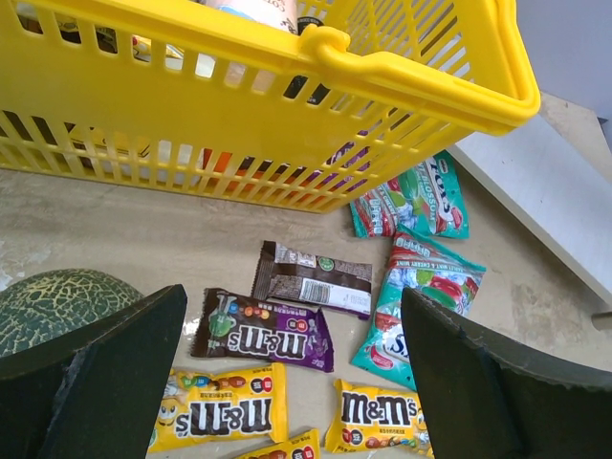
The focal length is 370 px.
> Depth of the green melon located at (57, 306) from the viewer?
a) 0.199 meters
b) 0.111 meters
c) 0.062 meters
a) 0.199 meters
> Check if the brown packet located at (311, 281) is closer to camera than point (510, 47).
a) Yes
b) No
b) No
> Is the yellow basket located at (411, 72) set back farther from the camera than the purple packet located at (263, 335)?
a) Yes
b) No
b) No
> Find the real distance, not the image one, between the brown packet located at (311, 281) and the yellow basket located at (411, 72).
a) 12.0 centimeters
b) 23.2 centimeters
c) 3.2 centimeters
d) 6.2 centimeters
b) 23.2 centimeters
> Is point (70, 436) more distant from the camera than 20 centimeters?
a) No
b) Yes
a) No
